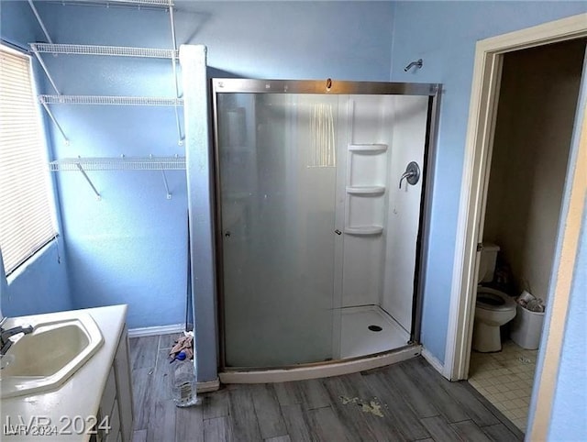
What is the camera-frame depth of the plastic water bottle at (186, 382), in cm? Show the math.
Edge pixels: (181, 351), (189, 406)
Actual size across the view ≈ 34.9 cm
Apparent size = √((189 - 181)² + (406 - 351)²) = 56 px
Focal length ≈ 390 px
Depth = focal length · actual size / apparent size = 390 · 34.9 / 56 = 243.1 cm
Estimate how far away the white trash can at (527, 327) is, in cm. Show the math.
Edge pixels: (534, 311), (523, 349)
Actual size across the view ≈ 30.4 cm
Apparent size = √((534 - 523)² + (349 - 311)²) = 40 px
Depth = focal length · actual size / apparent size = 390 · 30.4 / 40 = 296.4 cm
